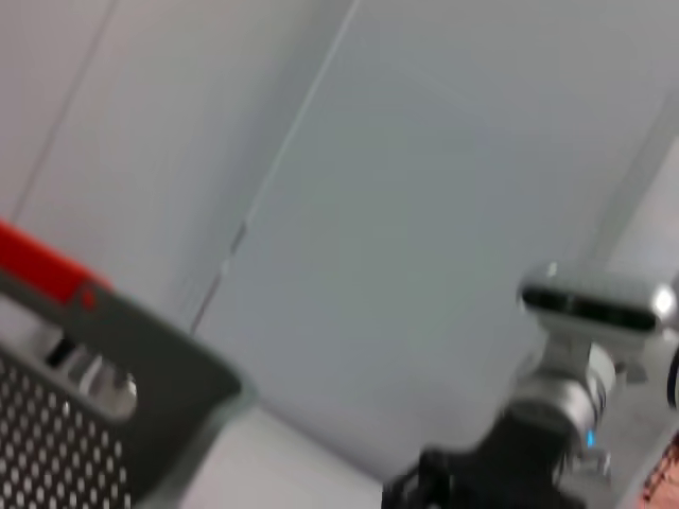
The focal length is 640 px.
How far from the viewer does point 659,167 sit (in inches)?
30.27

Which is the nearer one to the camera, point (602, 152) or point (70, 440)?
point (70, 440)

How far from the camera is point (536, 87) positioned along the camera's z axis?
0.797 m

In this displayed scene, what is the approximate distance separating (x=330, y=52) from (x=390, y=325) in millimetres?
362

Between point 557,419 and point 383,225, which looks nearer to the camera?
point 557,419

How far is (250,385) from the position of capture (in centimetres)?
32.4

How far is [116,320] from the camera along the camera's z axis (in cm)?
36.3

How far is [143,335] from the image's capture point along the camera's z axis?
357 millimetres

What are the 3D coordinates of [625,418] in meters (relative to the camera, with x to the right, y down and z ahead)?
(0.343, 0.188, 0.765)

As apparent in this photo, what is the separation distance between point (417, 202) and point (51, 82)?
1.542 ft

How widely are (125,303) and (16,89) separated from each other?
195 millimetres

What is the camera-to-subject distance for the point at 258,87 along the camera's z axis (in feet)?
2.533

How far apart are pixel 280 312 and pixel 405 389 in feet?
0.625

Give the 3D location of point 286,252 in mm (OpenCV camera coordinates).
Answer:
(-61, -7, 854)

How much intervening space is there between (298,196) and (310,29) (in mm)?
210

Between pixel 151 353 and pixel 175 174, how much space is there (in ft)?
1.228

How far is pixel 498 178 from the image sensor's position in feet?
2.636

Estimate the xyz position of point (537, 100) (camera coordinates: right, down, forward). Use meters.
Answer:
(0.250, -0.194, 0.796)

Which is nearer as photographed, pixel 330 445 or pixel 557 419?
pixel 557 419

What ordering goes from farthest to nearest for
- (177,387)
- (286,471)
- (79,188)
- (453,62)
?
(453,62) → (286,471) → (79,188) → (177,387)

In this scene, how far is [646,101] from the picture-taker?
2.536 ft

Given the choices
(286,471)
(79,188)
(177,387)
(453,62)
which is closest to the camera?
(177,387)

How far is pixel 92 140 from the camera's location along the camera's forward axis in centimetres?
54.8
